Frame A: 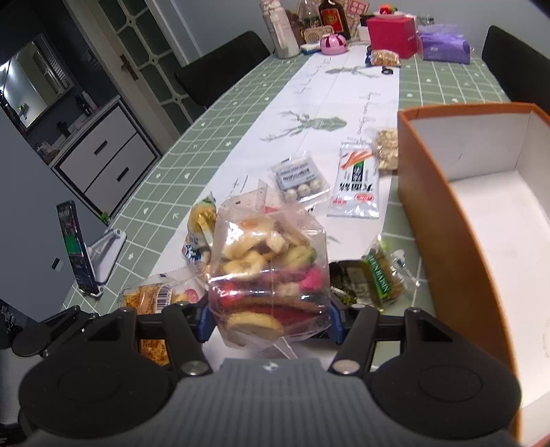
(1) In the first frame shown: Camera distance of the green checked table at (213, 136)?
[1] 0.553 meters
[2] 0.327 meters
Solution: 1
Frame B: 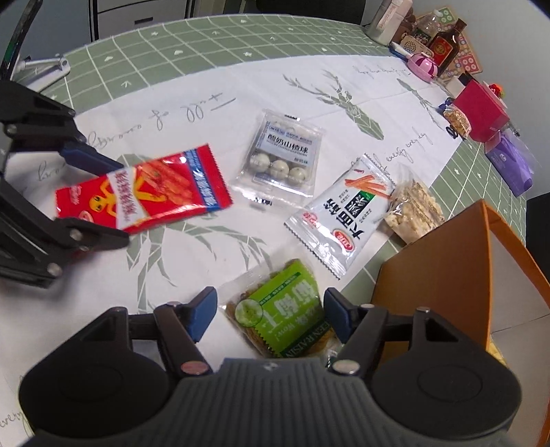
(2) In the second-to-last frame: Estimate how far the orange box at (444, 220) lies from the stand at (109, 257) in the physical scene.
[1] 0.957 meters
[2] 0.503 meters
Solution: 2
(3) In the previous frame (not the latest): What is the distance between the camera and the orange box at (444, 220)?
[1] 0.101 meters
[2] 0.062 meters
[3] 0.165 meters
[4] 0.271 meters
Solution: 3
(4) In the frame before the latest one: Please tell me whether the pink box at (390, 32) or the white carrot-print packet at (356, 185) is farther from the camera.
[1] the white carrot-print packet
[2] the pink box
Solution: 2
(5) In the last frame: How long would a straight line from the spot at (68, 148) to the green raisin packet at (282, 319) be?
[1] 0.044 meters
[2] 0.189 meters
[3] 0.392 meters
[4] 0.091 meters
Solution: 2
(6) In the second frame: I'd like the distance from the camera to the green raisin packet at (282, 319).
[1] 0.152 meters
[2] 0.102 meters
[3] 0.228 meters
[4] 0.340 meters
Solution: 1
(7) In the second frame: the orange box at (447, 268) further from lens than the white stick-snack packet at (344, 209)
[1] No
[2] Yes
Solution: 1
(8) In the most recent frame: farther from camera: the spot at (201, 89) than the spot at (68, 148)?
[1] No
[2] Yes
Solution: 2
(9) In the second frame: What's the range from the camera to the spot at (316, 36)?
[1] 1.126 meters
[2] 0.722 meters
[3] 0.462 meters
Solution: 3
